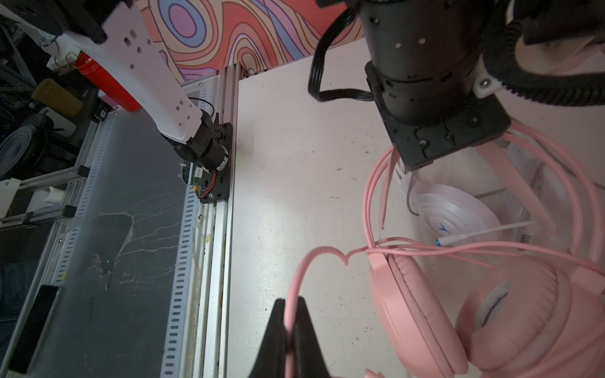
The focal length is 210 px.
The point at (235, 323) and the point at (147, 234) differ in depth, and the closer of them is the point at (235, 323).
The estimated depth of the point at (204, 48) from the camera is 60.0 centimetres.
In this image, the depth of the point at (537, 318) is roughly 14.3 centimetres.
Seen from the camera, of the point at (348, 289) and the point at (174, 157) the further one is the point at (174, 157).
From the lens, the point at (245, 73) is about 67.1 centimetres away.
